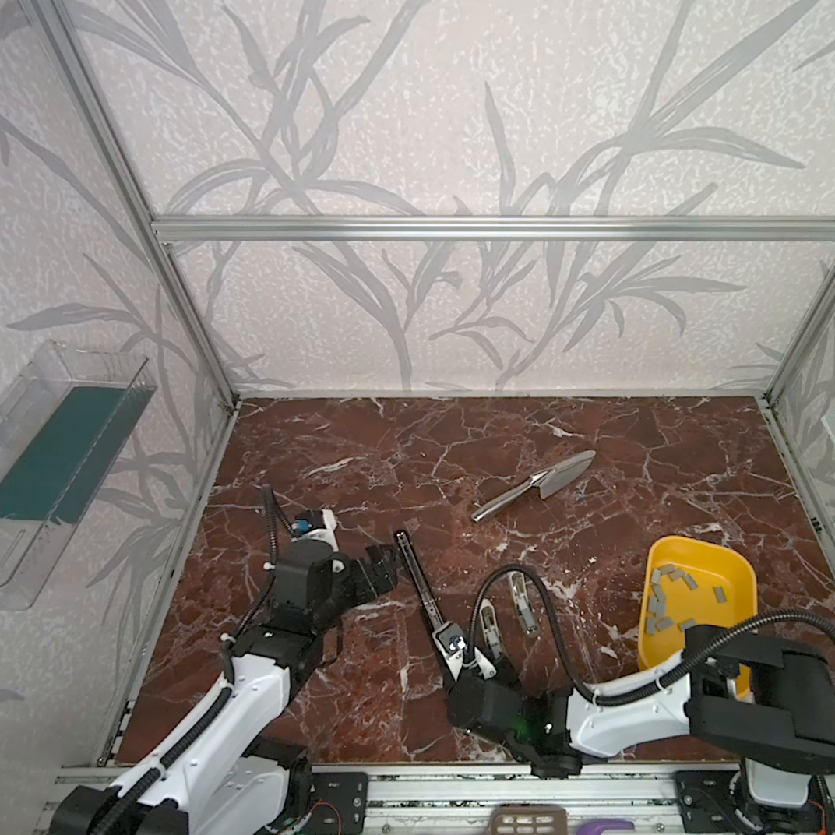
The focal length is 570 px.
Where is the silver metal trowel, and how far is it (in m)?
(550, 480), 1.081 m
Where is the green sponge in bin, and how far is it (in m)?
(70, 466), 0.646 m
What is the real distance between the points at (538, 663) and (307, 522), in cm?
40.9
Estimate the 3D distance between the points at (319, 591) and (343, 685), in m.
0.259
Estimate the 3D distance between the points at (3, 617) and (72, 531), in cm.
17.7
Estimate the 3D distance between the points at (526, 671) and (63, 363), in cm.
79.0
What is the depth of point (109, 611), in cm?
88.8
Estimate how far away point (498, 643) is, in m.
0.878
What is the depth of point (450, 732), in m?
0.813
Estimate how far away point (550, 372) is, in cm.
124.2
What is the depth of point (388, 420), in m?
1.202
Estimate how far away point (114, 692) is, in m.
0.893
